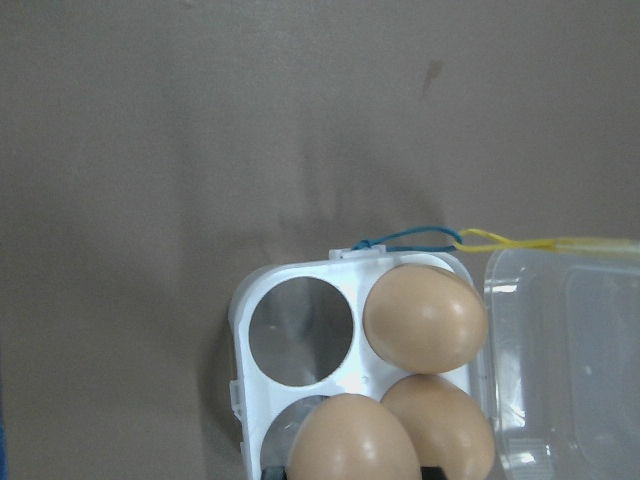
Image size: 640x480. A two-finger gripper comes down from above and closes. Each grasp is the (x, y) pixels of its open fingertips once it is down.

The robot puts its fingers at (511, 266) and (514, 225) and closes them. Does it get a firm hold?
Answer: Yes

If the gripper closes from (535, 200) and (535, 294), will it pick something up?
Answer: Yes

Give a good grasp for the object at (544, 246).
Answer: [[534, 275], [541, 218]]

